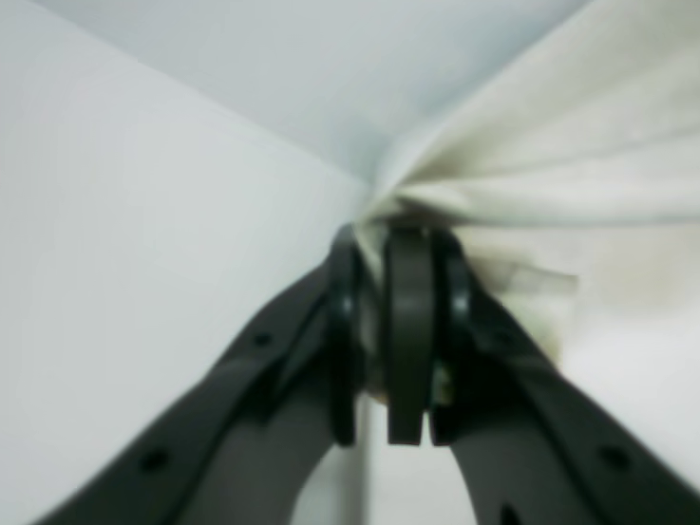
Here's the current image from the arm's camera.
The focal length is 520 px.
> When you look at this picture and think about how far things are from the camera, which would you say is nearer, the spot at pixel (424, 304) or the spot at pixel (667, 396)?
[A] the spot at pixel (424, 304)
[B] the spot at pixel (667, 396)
[A] the spot at pixel (424, 304)
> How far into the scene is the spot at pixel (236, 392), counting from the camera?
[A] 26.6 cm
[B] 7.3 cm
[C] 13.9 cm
[B] 7.3 cm
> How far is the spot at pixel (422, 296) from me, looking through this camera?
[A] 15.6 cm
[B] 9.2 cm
[B] 9.2 cm
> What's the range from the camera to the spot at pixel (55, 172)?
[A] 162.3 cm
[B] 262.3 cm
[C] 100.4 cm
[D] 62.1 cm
[D] 62.1 cm
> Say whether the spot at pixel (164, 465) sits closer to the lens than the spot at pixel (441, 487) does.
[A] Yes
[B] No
[A] Yes
